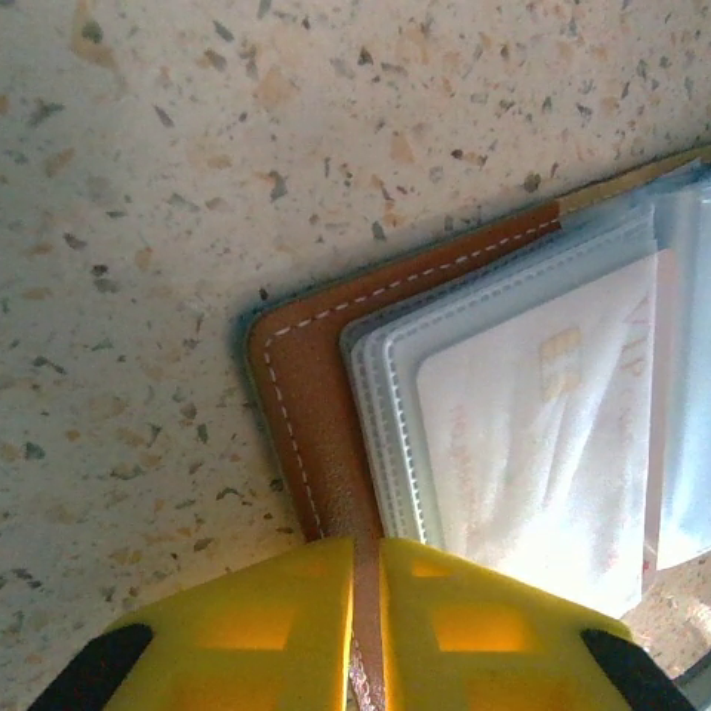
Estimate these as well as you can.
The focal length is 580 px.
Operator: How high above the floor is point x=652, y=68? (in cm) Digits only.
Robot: 0.0
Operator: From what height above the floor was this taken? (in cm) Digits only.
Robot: 7.2
